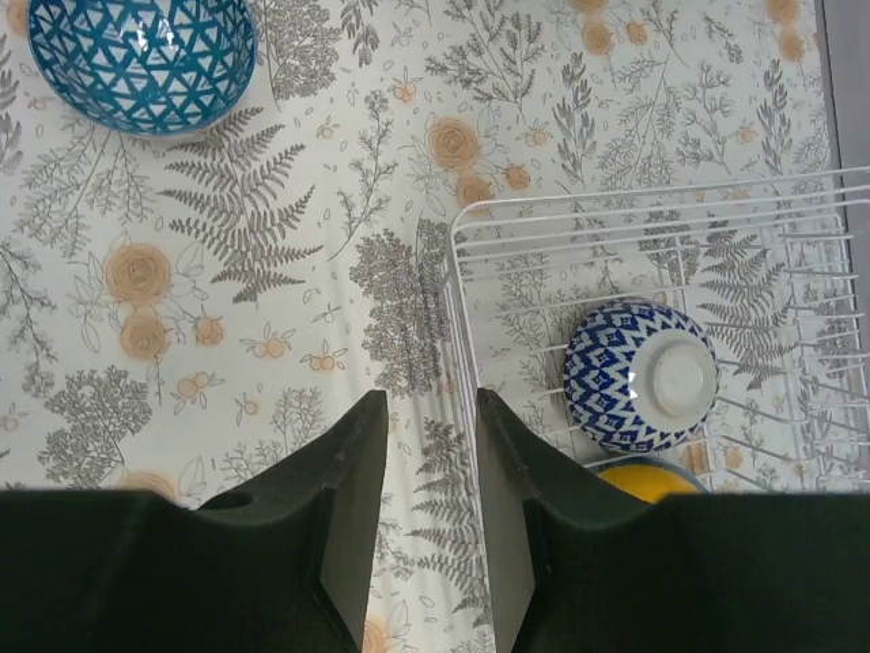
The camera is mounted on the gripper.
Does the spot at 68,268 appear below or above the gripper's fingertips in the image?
above
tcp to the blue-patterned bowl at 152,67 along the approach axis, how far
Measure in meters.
0.206
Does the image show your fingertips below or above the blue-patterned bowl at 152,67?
below
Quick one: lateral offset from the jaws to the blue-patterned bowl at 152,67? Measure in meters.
left: 0.150
